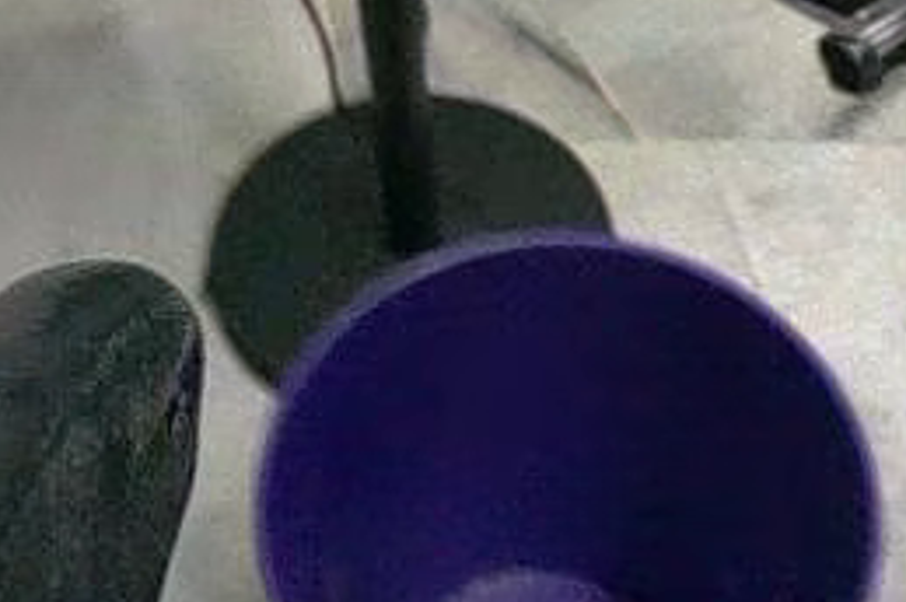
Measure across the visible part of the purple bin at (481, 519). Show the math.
Actual size ≈ 26.9 cm
Edge pixels: (260, 519), (876, 519)
Apparent size = 876 - 260 = 616 px
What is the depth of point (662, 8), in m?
1.13
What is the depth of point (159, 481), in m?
0.09
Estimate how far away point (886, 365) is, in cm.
97.3
